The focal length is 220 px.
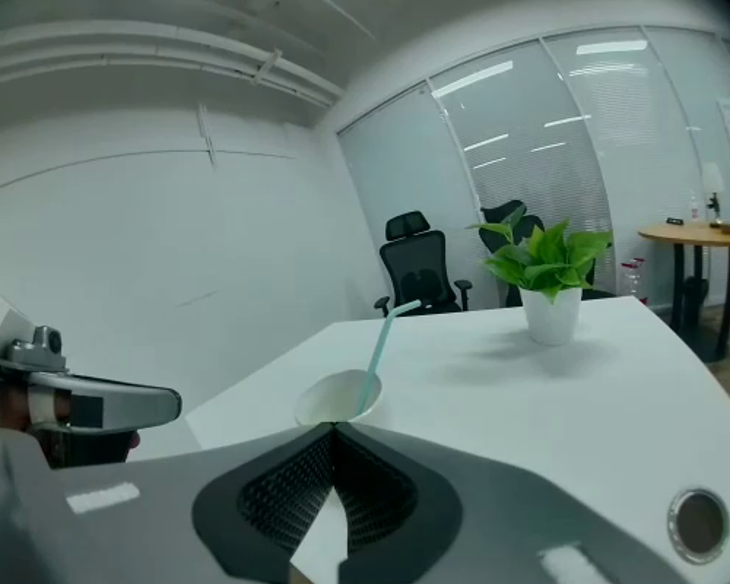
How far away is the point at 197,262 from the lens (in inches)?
47.56

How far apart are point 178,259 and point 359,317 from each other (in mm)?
1737

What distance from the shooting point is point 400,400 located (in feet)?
0.990

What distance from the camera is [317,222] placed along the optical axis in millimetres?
2104

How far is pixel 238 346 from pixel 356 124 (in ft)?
7.820

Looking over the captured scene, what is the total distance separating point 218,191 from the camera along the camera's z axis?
1.376 m

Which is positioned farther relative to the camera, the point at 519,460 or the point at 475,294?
the point at 475,294

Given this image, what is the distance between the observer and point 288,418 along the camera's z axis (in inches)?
12.56

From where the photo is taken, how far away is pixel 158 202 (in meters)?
1.036

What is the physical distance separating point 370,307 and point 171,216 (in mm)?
2034

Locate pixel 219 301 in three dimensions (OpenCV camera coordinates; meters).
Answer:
(-0.955, 0.044, 1.282)

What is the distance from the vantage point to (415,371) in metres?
0.367

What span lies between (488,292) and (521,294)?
5.944ft

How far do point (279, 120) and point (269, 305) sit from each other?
1.941 m

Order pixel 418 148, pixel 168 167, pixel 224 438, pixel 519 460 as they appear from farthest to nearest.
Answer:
1. pixel 418 148
2. pixel 168 167
3. pixel 224 438
4. pixel 519 460

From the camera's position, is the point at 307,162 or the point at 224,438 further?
the point at 307,162

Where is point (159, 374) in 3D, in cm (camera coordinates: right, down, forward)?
(-117.7, 44.8, 90.5)

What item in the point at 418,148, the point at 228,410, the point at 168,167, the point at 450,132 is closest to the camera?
the point at 228,410

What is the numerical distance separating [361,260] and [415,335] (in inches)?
79.78

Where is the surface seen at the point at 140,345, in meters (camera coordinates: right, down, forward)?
(-1.251, 0.264, 0.858)

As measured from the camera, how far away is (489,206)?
1.715 metres

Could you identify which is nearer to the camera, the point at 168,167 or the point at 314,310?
the point at 168,167

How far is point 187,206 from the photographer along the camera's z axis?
3.904 ft
